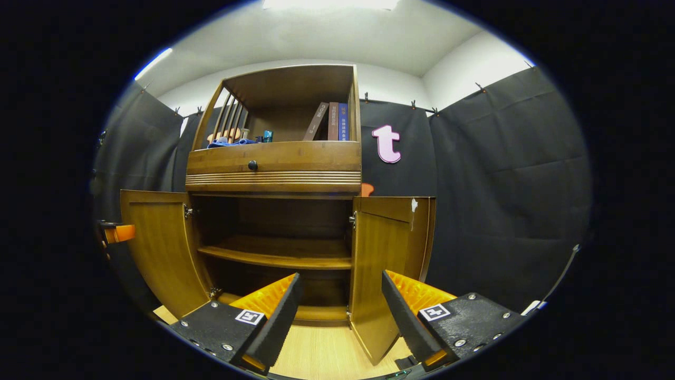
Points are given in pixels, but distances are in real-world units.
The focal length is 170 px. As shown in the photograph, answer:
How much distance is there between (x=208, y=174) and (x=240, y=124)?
22.36 inches

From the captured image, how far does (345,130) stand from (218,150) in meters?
0.472

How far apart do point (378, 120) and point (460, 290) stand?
1.274m

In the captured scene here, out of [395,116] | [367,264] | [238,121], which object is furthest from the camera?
[395,116]

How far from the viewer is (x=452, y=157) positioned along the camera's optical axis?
2.893 ft

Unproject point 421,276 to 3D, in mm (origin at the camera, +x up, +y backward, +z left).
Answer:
(-86, -156, -95)

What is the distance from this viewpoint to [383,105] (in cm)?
99.0

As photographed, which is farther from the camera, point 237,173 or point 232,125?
point 232,125

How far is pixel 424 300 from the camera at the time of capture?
0.084m

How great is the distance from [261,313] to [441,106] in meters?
1.604

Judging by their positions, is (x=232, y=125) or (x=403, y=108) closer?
(x=232, y=125)

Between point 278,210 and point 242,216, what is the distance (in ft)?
0.689

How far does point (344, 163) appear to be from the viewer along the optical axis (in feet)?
1.360

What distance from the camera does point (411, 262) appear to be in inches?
6.78

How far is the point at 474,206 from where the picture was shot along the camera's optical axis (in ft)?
2.333

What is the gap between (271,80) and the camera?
51.8 cm

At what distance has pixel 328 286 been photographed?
80.2 centimetres

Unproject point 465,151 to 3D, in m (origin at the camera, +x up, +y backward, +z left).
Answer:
(0.368, -0.765, -0.789)

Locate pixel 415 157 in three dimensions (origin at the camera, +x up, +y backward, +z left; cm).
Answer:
(34.8, -96.7, -51.8)

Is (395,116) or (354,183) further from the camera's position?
(395,116)

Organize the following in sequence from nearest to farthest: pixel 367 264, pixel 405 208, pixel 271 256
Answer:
pixel 405 208 → pixel 367 264 → pixel 271 256

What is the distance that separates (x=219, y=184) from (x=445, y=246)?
1.158 metres

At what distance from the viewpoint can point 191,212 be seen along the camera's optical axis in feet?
1.490
